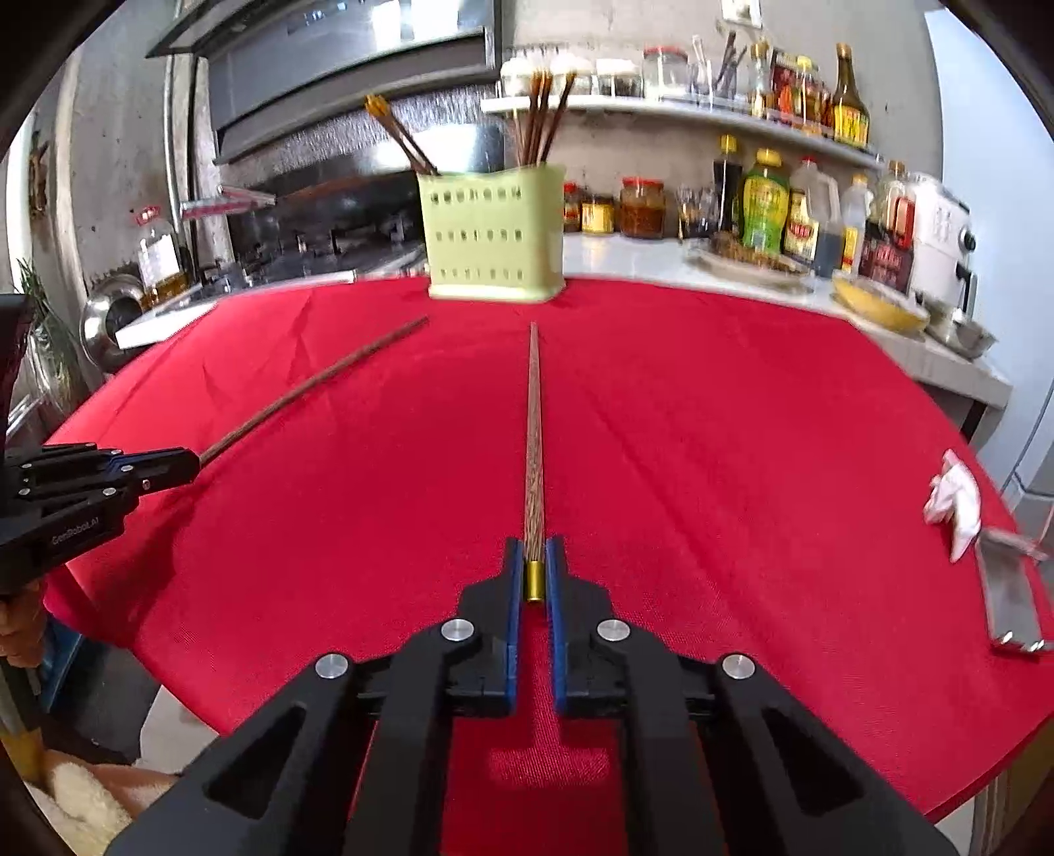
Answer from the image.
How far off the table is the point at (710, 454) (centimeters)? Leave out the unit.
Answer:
0.0
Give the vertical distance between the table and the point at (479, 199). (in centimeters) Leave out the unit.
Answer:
10.2
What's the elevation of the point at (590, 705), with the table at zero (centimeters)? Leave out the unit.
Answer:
4.9
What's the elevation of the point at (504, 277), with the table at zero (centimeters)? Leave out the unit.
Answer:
2.0
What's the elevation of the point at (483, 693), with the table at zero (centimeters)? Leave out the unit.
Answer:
5.2
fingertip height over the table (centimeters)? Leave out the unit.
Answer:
1.7
